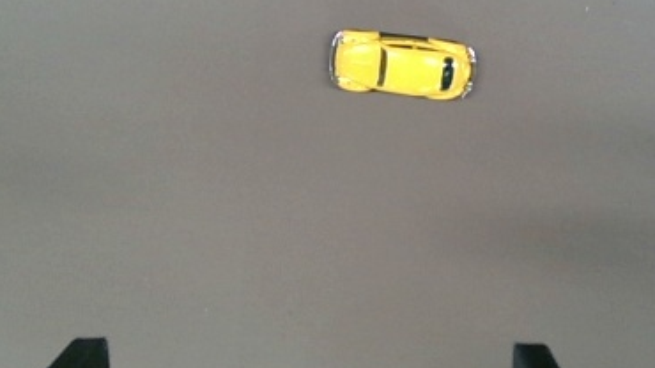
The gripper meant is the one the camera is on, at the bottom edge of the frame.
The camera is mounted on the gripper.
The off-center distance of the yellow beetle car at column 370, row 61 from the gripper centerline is 21 mm to the right.
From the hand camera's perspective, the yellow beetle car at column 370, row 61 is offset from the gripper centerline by 54 mm up.
